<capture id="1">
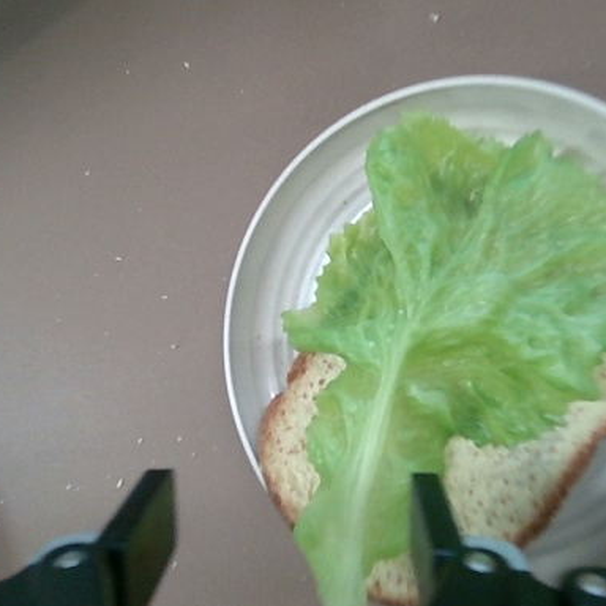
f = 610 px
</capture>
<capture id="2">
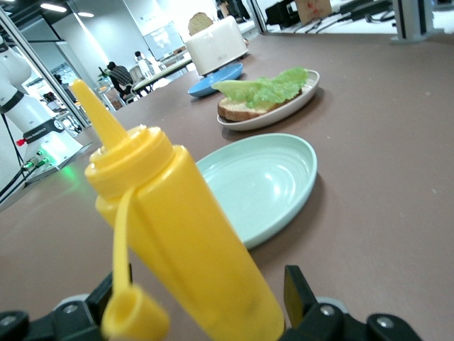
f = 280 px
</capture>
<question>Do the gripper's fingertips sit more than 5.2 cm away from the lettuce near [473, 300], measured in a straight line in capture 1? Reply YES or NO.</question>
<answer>YES.</answer>
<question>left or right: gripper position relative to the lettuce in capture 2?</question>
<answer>Left.</answer>
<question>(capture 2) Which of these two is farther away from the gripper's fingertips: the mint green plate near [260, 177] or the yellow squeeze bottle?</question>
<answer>The mint green plate.</answer>
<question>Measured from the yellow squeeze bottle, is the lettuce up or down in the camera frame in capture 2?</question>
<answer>Up.</answer>
